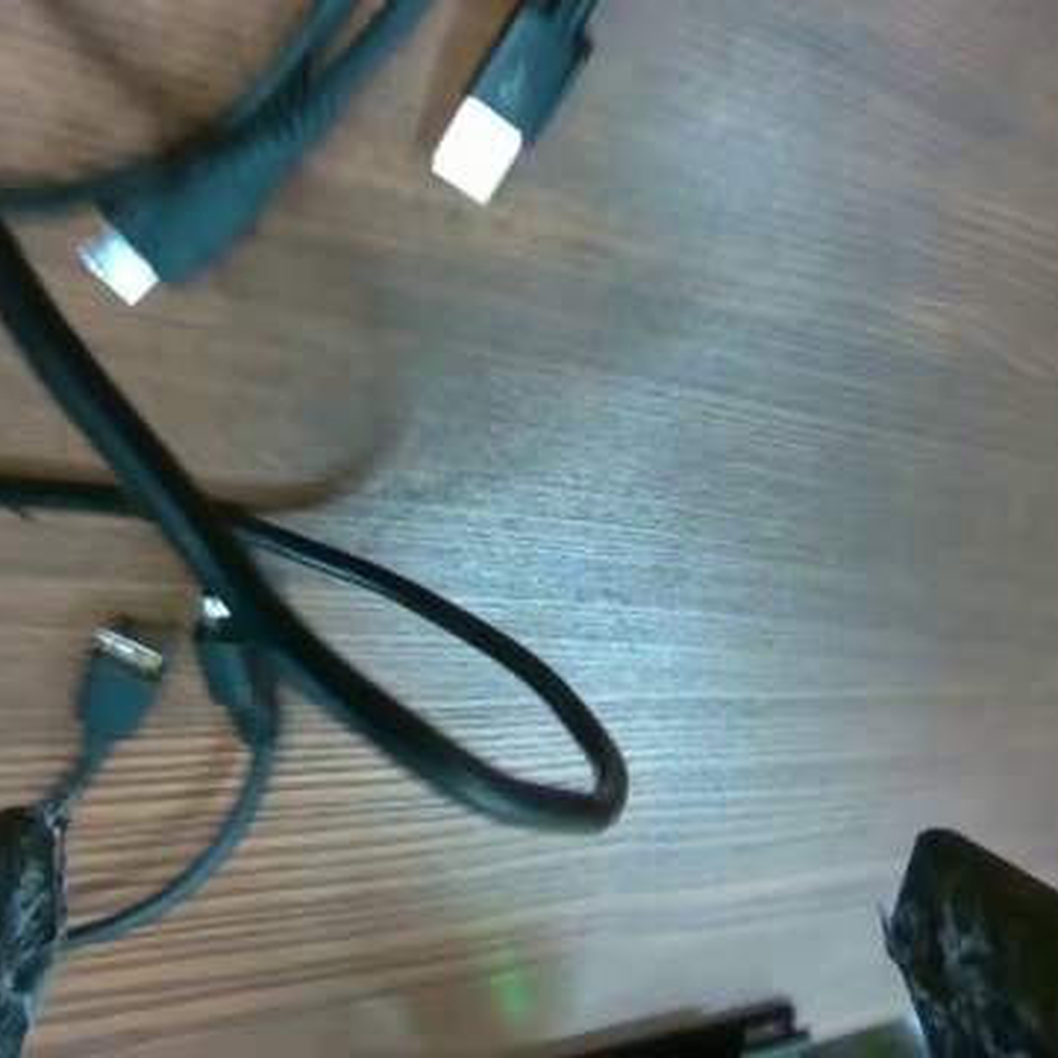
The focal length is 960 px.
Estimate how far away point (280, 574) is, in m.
0.210
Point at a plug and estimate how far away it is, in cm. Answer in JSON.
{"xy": [533, 63], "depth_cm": 15.9}
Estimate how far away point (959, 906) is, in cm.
8.5
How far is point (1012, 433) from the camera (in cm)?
27.6
